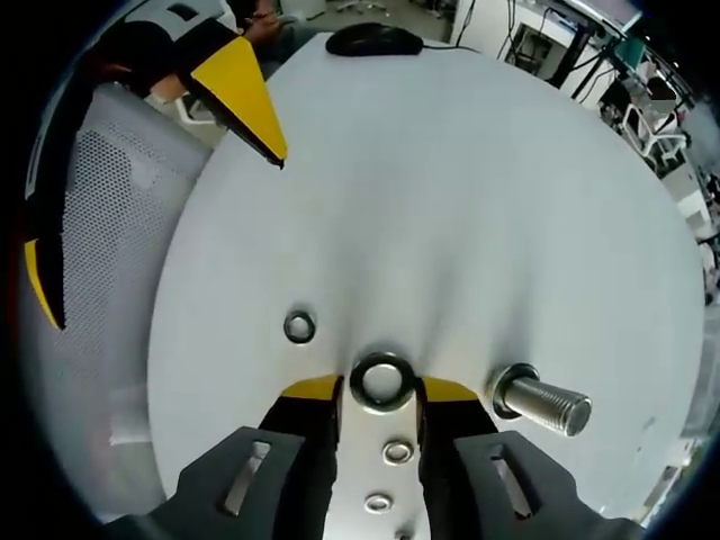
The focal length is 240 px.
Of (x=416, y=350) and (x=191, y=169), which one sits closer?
(x=416, y=350)

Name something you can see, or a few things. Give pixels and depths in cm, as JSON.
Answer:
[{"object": "large washer", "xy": [383, 380], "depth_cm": 12.3}, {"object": "large upright bolt", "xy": [540, 403], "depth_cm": 7.4}]

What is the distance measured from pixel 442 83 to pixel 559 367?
26.4 cm

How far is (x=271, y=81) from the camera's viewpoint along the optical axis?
0.597 ft

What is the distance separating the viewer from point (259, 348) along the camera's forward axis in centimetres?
12.9

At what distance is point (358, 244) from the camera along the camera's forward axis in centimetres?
13.9

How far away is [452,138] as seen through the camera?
154 millimetres

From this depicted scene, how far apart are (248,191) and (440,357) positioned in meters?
0.168

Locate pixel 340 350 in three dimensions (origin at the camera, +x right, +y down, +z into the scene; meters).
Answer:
(-0.015, 0.042, 0.127)

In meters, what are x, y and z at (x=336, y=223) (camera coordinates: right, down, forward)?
(-0.019, -0.031, 0.142)

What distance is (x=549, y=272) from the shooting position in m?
0.132

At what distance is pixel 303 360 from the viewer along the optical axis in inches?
4.98

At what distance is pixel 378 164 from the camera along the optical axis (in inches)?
5.91

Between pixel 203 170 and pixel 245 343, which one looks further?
pixel 203 170

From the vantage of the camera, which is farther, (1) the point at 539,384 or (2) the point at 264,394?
(2) the point at 264,394

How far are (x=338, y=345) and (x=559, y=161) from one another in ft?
0.805

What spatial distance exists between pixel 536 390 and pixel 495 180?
0.139 m

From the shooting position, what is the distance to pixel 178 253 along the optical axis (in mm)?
145
